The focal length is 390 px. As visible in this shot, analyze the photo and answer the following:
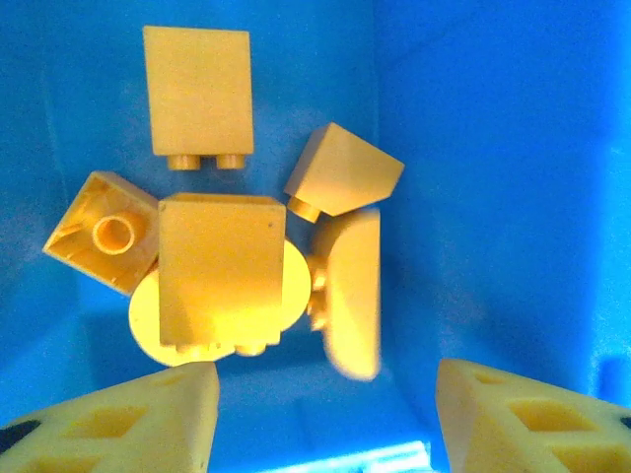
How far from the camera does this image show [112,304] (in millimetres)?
155

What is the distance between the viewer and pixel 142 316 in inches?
5.11

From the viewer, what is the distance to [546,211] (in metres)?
0.084

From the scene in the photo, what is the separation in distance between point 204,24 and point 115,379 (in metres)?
0.148

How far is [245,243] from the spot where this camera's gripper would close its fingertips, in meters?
0.040

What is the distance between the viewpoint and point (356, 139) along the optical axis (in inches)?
5.36

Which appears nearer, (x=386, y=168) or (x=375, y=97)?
(x=386, y=168)

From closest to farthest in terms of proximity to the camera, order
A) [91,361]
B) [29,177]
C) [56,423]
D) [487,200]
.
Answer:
[56,423]
[487,200]
[29,177]
[91,361]

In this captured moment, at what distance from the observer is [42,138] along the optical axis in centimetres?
13.8

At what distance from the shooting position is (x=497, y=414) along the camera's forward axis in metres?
0.064

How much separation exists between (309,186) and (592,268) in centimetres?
8.7

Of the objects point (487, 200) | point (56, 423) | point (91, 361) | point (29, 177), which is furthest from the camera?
point (91, 361)

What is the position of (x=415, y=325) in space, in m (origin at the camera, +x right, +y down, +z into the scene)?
(0.035, 0.033, 0.144)

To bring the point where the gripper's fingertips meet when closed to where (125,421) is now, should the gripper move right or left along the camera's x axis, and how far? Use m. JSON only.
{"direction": "left", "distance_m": 0.037}

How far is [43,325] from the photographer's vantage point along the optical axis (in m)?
0.132

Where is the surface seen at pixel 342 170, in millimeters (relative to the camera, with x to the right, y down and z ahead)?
(8, -23, 137)

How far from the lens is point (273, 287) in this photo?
0.105m

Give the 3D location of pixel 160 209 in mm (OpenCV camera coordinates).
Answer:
(-41, -7, 98)

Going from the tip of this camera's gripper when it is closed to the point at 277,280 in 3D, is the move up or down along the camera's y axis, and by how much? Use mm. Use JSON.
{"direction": "up", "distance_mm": 23}

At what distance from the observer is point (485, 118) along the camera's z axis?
10.0cm

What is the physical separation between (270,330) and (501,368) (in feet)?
0.204

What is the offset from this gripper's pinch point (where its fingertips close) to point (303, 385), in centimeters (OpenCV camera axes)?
(-0.8, 2.7, 6.8)

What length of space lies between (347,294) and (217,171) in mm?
71

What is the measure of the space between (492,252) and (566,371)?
0.032 meters

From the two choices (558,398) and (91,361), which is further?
(91,361)

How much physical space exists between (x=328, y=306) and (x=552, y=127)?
0.090m
